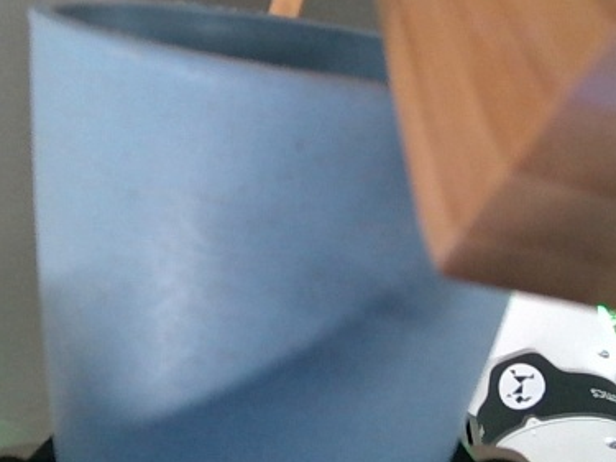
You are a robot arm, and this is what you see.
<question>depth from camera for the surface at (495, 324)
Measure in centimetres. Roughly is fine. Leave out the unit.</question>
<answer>10</answer>
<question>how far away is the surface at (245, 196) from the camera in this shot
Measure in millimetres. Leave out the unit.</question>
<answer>74</answer>
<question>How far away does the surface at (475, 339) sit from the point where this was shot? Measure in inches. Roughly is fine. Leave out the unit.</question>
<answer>4</answer>
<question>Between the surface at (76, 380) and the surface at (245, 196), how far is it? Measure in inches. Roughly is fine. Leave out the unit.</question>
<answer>2</answer>
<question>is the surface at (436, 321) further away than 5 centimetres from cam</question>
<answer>Yes.</answer>
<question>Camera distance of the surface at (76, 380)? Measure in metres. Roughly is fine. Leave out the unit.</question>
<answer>0.10</answer>
